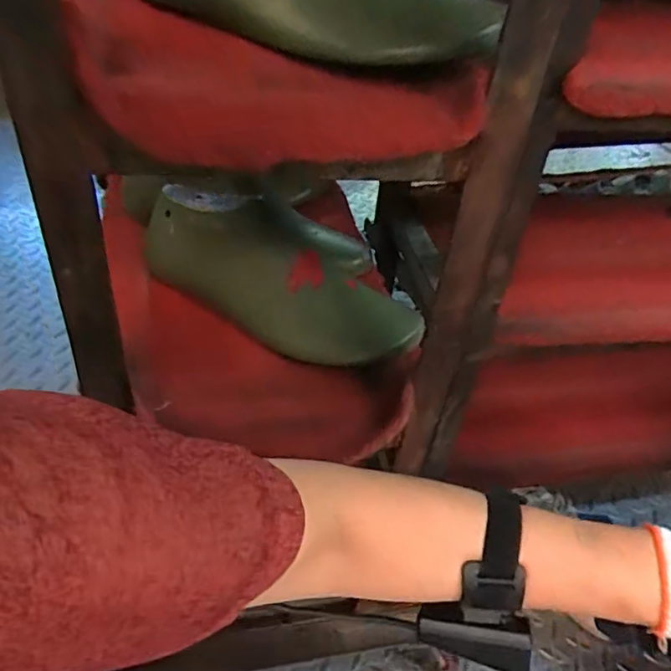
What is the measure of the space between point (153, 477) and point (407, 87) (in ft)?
0.779

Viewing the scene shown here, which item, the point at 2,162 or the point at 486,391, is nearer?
the point at 486,391

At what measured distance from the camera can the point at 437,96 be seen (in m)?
0.322

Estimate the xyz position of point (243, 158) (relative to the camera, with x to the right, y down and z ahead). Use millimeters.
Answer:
(-41, -79, 271)

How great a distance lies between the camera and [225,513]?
11.17 inches

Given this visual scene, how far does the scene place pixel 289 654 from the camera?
2.004ft

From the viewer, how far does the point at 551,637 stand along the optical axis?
753 millimetres

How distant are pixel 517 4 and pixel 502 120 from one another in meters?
0.051

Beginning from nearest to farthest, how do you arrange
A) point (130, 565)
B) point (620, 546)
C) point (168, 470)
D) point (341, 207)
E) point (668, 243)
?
point (130, 565) → point (168, 470) → point (620, 546) → point (341, 207) → point (668, 243)

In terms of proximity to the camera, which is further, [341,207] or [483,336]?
[341,207]

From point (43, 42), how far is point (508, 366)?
69.4 centimetres

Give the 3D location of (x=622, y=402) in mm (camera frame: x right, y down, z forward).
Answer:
(399, 93, 843)

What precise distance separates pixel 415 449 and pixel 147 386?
20.5cm

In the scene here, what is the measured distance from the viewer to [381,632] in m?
0.619

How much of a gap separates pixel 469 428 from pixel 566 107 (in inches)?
18.14

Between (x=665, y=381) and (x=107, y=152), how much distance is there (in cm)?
81.0

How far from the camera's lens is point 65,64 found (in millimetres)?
246

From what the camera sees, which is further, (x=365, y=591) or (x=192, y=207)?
(x=192, y=207)

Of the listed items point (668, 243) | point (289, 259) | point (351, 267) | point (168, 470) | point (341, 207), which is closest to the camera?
point (168, 470)

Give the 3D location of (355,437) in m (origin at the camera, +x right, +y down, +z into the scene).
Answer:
(0.014, 0.070, 0.415)

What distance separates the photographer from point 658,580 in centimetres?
34.0

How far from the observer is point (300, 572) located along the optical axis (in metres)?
0.348

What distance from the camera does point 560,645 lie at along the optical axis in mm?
747
